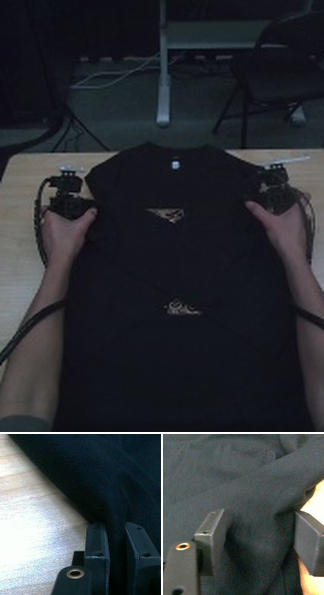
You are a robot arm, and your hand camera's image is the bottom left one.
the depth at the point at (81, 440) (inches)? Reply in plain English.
Seen from the camera, the point at (81, 440) lies at a depth of 4.4 in.
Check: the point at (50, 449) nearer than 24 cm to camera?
Yes
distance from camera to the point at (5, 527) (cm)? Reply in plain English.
From where the picture was taken, the point at (5, 527) is about 11.2 cm away.
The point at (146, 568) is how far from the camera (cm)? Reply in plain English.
The estimated depth of the point at (146, 568) from the camera is 7.1 cm.
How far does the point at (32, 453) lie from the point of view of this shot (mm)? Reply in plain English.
The depth of the point at (32, 453) is 115 mm.
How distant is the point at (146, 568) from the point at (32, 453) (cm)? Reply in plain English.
From the point at (32, 453) to the point at (146, 568) it is 8.3 cm.
